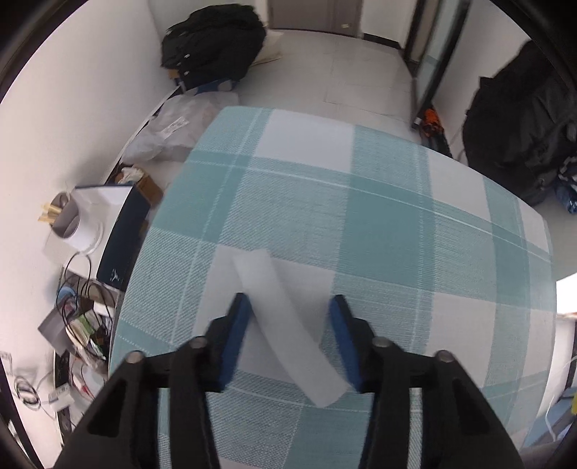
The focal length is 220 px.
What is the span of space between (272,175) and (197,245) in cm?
7.1

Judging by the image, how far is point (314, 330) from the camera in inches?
4.70

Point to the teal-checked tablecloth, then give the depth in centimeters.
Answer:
(379, 224), 14.1 centimeters

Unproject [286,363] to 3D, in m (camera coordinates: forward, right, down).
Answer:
(0.108, -0.001, 0.063)

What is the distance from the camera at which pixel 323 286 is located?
12.8 centimetres

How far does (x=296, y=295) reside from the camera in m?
0.126

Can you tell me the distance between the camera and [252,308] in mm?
119

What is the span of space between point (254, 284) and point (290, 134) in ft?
0.408

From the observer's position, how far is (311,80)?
89.8cm

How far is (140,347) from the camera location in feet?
0.369

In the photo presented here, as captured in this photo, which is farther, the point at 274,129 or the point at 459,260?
the point at 274,129

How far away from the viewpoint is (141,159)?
59.8cm

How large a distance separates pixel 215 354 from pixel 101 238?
2.118 ft

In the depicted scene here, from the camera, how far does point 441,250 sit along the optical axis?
134 mm

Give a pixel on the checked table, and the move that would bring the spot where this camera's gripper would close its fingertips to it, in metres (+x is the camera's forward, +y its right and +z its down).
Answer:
[382, 202], offset (0.015, 0.068, -0.066)

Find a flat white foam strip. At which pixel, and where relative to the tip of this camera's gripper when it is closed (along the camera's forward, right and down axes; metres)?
(285, 321), offset (-0.018, -0.001, 0.005)

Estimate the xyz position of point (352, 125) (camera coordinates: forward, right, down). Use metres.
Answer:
(0.171, 0.057, -0.108)

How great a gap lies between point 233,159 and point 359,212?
0.332 ft

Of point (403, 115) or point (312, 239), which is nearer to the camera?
point (312, 239)

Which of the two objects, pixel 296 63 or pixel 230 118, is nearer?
pixel 230 118
